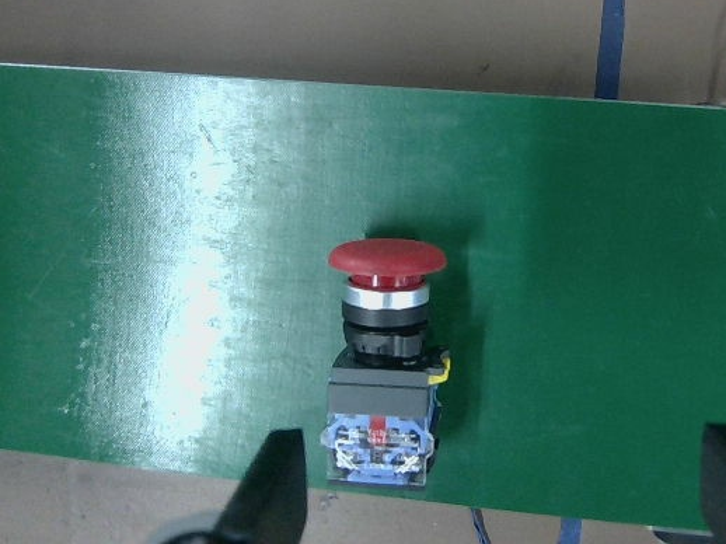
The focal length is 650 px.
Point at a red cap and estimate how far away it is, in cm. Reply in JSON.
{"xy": [374, 262], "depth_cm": 21.2}
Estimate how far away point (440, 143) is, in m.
0.23
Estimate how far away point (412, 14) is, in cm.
29.7
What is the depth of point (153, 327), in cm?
24.7
